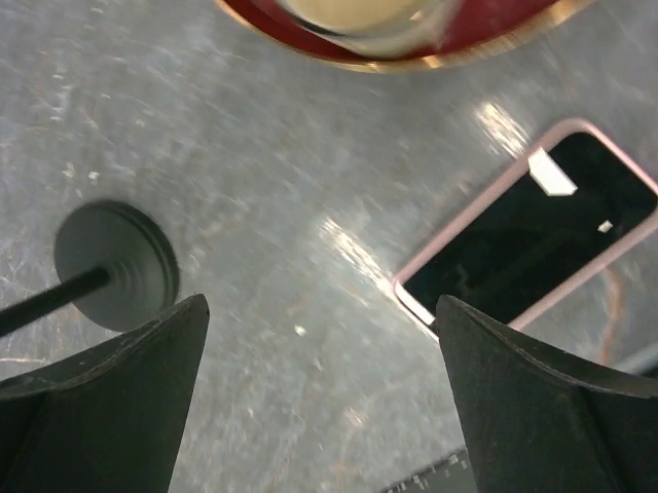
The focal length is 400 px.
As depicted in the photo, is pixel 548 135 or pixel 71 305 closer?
pixel 548 135

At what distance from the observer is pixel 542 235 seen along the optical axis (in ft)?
0.767

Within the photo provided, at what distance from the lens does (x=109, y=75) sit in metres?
0.286

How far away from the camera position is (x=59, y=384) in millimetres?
71

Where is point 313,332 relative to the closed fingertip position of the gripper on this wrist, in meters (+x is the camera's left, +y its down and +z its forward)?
(0.009, 0.044, 0.157)

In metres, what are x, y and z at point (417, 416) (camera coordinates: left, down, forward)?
(-0.069, 0.129, 0.304)

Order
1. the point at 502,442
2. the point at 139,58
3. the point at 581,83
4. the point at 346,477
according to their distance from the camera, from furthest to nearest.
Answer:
1. the point at 346,477
2. the point at 139,58
3. the point at 581,83
4. the point at 502,442

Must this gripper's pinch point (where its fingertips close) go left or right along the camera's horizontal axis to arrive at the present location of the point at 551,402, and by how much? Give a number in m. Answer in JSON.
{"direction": "right", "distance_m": 0.044}

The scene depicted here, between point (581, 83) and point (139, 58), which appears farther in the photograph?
point (139, 58)

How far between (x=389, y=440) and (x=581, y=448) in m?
0.279

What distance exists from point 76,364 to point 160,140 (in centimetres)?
23.9

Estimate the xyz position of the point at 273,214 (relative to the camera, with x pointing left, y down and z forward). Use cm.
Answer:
(3.8, -2.4, 28.5)

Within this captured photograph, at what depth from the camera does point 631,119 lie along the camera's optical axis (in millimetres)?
214

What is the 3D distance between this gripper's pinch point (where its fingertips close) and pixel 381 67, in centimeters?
14.0

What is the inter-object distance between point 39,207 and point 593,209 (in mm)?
412

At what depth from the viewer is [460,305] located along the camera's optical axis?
0.128 metres

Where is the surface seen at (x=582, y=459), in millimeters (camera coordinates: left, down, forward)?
(-42, 35, 66)

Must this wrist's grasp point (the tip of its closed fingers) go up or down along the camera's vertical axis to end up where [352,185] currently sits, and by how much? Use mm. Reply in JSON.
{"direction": "up", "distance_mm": 62}

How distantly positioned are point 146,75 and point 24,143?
13.3 centimetres

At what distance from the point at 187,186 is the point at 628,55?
280mm

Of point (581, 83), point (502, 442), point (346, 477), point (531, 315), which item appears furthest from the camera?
point (346, 477)

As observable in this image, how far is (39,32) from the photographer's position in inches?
11.40

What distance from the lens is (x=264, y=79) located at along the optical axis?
0.258 meters

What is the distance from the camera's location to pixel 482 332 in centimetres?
10.6

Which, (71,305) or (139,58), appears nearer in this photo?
(139,58)

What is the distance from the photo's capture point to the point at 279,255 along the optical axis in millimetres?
294

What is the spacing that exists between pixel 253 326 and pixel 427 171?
0.580ft
